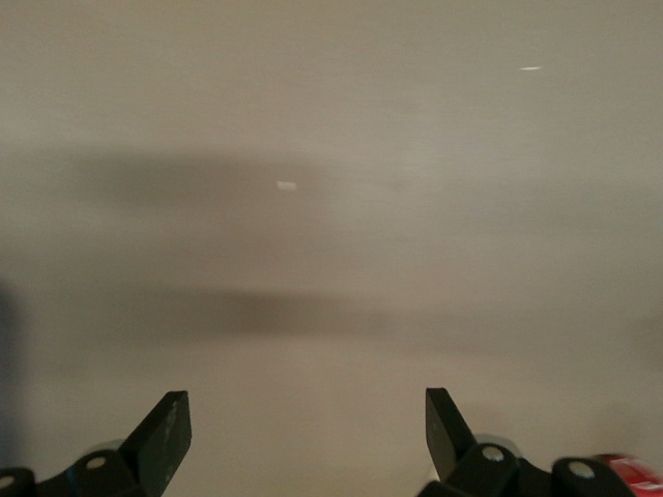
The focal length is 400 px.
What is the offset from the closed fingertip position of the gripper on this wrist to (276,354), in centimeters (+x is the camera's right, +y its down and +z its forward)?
(-2.8, 1.0, 10.3)

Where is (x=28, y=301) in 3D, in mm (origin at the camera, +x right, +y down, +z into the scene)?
(-190, 32, 247)

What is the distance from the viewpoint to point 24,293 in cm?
24.5

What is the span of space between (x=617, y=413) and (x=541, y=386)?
0.07m

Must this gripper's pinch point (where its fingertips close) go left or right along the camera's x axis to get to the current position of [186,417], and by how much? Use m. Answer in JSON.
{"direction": "left", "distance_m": 0.043}

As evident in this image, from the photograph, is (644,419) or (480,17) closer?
(480,17)

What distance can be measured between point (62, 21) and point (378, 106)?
0.18m

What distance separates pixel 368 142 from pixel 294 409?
0.18 m

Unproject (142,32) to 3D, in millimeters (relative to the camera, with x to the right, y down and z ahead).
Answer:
(-108, -123, 223)

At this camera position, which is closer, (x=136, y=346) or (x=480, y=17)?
(x=480, y=17)

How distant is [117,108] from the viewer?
0.754 ft

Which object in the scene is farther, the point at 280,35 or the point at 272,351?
the point at 272,351

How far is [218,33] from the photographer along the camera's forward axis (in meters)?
0.23

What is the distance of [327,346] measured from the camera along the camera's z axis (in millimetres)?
269

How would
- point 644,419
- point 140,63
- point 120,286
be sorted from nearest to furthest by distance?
point 140,63
point 120,286
point 644,419

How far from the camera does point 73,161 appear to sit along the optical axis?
0.23m

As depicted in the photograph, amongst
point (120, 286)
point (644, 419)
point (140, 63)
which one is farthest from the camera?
point (644, 419)

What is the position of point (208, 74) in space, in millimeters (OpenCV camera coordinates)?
(-72, -102, 230)

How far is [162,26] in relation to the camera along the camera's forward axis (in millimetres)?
224

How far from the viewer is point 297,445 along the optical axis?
0.922 feet

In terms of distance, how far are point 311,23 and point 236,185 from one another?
10.4 cm

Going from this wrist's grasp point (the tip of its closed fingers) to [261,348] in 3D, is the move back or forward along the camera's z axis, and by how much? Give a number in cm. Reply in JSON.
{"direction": "forward", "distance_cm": 10.1}

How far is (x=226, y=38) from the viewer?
0.746 feet

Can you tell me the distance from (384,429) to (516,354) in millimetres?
107

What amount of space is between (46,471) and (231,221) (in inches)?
8.44

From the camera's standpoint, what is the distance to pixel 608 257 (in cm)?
27.2

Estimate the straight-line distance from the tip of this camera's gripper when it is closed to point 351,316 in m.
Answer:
0.11
